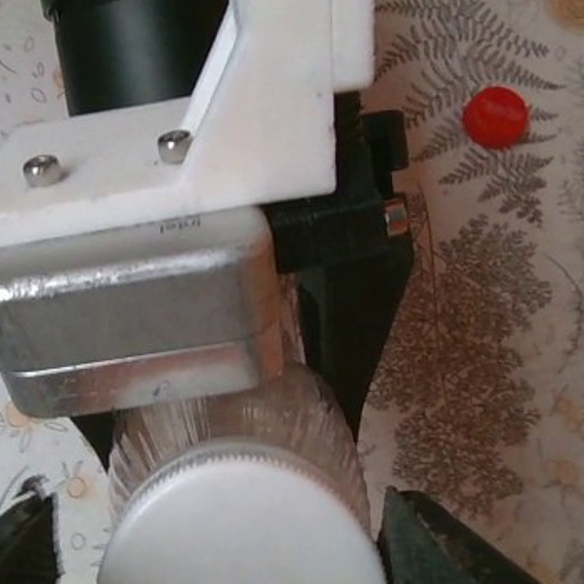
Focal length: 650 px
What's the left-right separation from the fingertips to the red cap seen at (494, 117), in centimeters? right: 14.0 centimeters
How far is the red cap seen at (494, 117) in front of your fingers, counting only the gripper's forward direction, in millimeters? 259 millimeters
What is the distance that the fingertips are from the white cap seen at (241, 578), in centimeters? 1.4 centimeters
